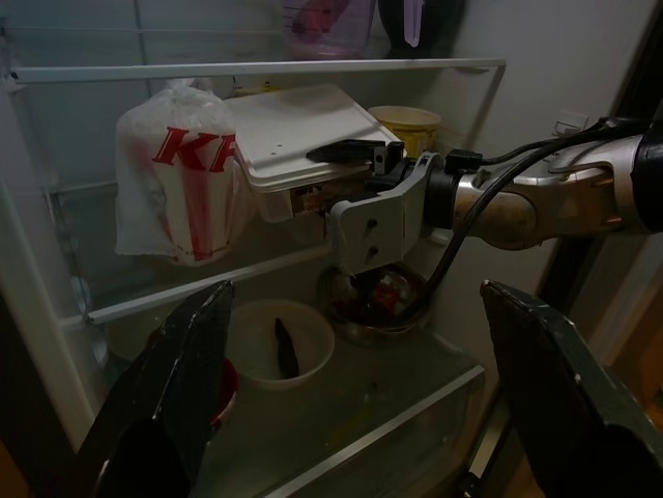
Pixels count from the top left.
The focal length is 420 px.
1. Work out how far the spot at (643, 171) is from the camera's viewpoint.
The camera is 9.0 in from the spot at (643, 171).
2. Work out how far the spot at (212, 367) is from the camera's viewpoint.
The camera is 3.6 in from the spot at (212, 367).
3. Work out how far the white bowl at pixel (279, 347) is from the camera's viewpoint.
The camera is 23.7 in from the white bowl at pixel (279, 347).
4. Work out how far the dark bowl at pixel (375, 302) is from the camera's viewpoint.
The camera is 26.5 in from the dark bowl at pixel (375, 302).
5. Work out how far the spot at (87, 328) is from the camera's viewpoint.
The camera is 13.1 in from the spot at (87, 328).
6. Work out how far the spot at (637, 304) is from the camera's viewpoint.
The camera is 17.1 in from the spot at (637, 304).
